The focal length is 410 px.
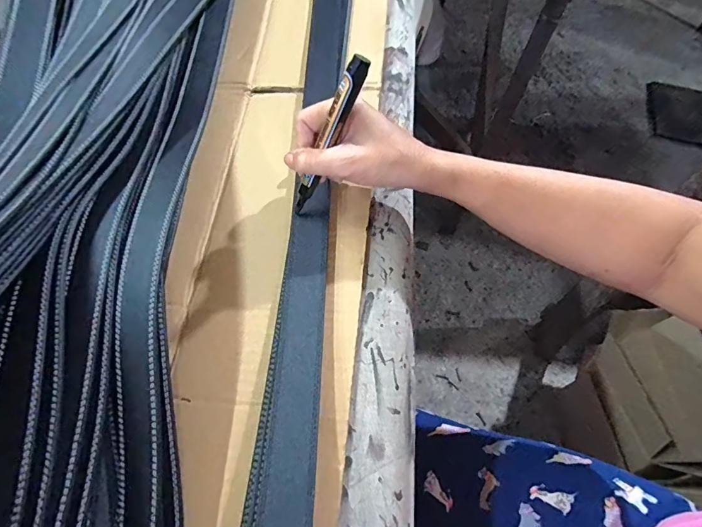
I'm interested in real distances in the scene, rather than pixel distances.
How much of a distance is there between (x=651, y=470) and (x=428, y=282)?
0.677 m

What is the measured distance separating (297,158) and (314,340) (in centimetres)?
14.2

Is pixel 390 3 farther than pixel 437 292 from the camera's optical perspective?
No

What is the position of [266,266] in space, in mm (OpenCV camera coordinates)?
(-76, 3, 363)

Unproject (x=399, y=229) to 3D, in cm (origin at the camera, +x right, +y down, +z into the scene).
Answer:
(4.4, -3.1, 37.6)

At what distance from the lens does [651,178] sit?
5.096 feet

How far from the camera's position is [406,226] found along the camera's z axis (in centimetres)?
38.1

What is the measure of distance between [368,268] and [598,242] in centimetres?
17.8

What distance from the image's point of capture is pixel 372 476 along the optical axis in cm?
27.9

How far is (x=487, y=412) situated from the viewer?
1070 millimetres

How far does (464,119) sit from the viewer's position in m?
1.628

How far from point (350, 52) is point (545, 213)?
0.311m

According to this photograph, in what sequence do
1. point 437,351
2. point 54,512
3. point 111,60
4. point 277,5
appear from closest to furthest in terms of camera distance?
point 54,512
point 111,60
point 277,5
point 437,351

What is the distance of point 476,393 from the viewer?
3.596ft

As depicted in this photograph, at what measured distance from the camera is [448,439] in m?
0.423

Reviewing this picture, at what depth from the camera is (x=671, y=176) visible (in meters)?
1.538

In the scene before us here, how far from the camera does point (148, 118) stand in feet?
1.238

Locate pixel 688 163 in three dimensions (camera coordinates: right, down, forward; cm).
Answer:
(125.3, -37.2, 154.2)

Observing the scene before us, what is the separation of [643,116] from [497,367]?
1293 millimetres

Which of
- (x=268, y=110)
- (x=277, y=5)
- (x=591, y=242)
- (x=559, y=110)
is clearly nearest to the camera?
(x=591, y=242)

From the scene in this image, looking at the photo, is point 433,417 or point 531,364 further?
point 531,364

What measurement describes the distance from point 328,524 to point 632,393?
0.710m

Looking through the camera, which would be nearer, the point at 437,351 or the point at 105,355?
the point at 105,355
